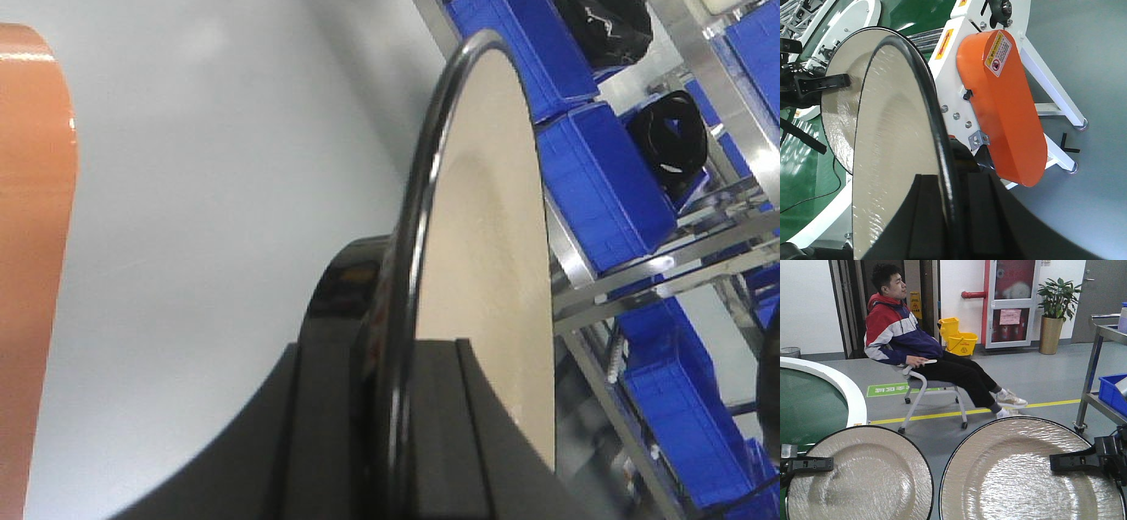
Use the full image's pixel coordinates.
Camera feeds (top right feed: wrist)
Question: 7 cm wide hole, the orange cover @ (x=1002, y=103) pass or not
Answer yes or no.
Answer: no

